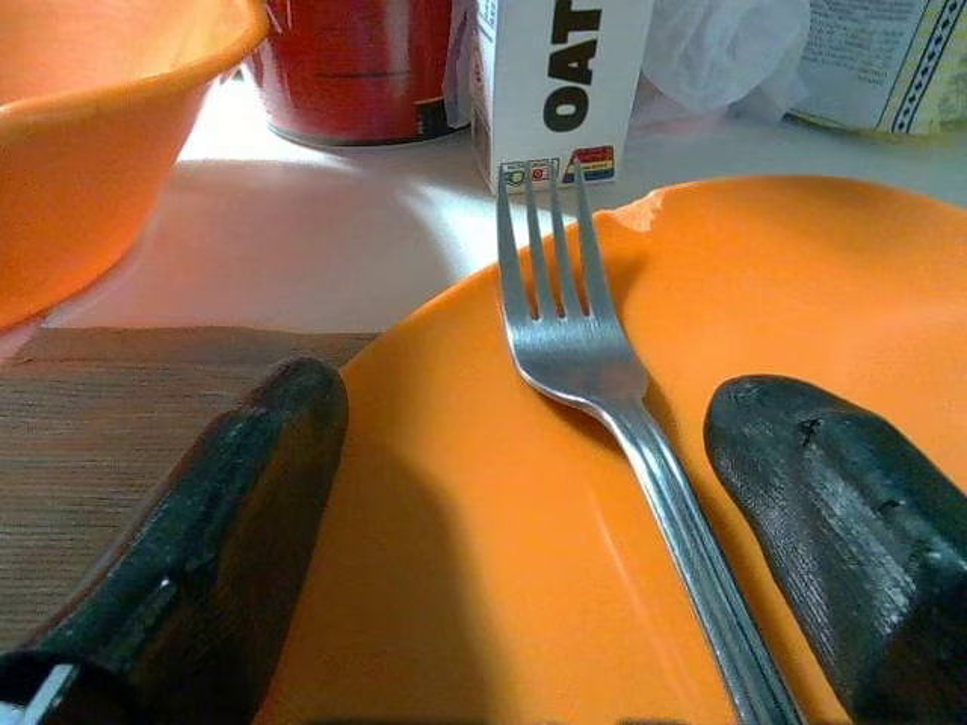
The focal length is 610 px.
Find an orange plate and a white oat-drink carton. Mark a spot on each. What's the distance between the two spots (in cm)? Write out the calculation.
Orange plate: pixel (491, 582), depth ~ 9.0 cm
White oat-drink carton: pixel (555, 67), depth ~ 17.8 cm
Gap across the image ~ 11.9 cm
Depth gap = 17.8 - 9.0 = 8.8 cm
Distance = sqrt(gap across the image**2 + depth gap**2) = sqrt(11.9**2 + 8.8**2) = 14.8 cm
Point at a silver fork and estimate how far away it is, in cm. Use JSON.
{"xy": [571, 354], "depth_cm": 12.1}
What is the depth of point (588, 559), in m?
0.093
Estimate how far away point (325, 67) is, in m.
0.212
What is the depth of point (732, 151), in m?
0.221
